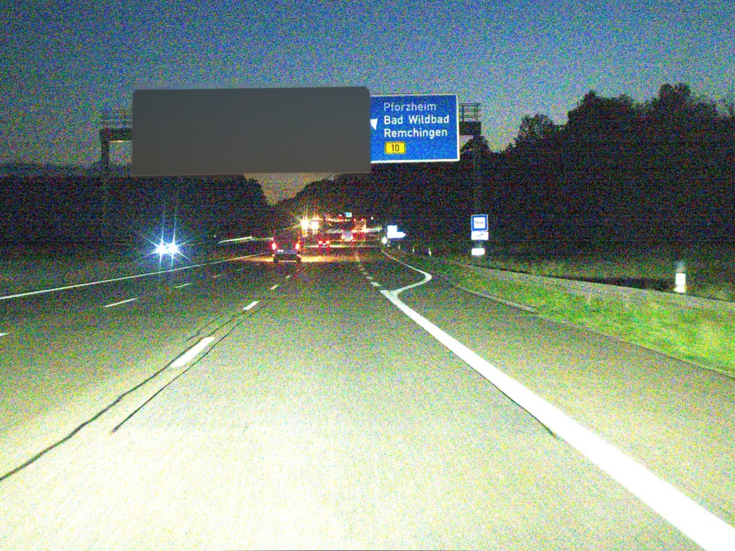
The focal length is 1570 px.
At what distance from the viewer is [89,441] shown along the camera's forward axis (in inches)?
459

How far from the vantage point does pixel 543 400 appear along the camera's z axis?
1516 centimetres

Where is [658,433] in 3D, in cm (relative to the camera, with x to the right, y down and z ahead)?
(235, 127, 1274)

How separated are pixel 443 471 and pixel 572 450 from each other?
160cm

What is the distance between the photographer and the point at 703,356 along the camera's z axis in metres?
21.2

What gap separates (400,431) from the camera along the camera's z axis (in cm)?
1251

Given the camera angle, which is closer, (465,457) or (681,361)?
(465,457)

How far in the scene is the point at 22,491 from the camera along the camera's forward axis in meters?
9.35

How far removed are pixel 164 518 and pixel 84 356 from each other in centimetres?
1181

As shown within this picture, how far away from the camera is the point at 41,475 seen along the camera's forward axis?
32.4 feet

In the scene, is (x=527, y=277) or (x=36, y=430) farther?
(x=527, y=277)

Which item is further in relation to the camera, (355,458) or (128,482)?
(355,458)

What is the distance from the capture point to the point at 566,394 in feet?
52.1

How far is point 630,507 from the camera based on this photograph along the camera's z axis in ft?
29.7

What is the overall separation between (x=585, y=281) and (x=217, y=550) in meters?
28.7

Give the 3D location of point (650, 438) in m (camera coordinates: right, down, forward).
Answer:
(2.22, 1.27, 12.37)

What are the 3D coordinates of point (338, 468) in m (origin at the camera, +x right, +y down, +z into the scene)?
(-0.20, 1.28, 10.56)

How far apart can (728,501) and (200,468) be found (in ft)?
11.2

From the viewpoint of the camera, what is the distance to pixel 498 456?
11.2 metres

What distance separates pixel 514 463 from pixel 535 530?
261cm

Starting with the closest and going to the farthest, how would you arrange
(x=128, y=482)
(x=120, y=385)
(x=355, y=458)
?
(x=128, y=482) < (x=355, y=458) < (x=120, y=385)

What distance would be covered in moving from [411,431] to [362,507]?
3654 mm

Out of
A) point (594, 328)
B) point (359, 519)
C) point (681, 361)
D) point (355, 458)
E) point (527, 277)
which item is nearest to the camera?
point (359, 519)
